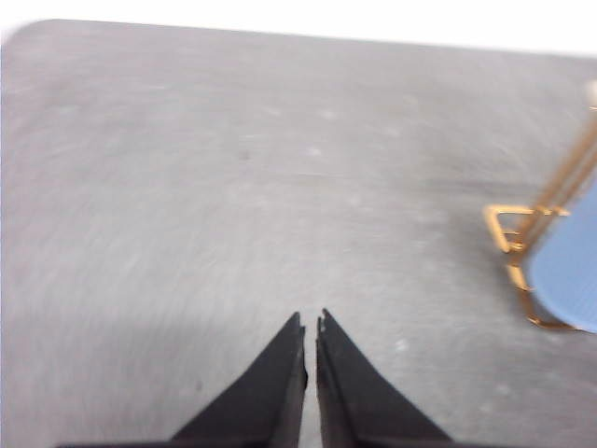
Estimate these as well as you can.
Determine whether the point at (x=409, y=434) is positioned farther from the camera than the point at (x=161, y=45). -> No.
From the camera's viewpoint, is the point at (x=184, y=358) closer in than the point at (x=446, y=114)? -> Yes.
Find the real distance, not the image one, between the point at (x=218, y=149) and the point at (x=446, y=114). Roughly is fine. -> 11 inches.
